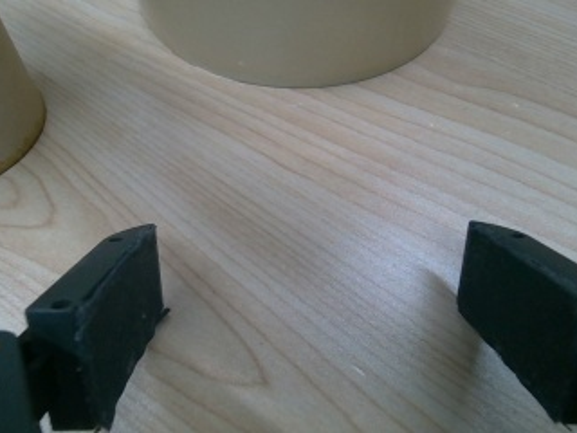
Please estimate how far the spot at pixel 60,231 lies from the spot at pixel 285,78.
A: 2 inches
B: 3 inches
Answer:
B: 3 inches
So how far away from us is the spot at pixel 503,296 in this picture?
A: 5 inches
B: 3 inches
Answer:
B: 3 inches
Is the spot at pixel 224,255 more in the foreground than the spot at pixel 556,280?
A: Yes
B: No
Answer:
B: No
camera to the spot at pixel 285,78 longer than camera to the spot at pixel 60,231?
A: Yes
B: No
Answer:
A: Yes
How far back from the lens is the spot at pixel 422,304?
A: 4 inches
B: 8 inches
Answer:
A: 4 inches
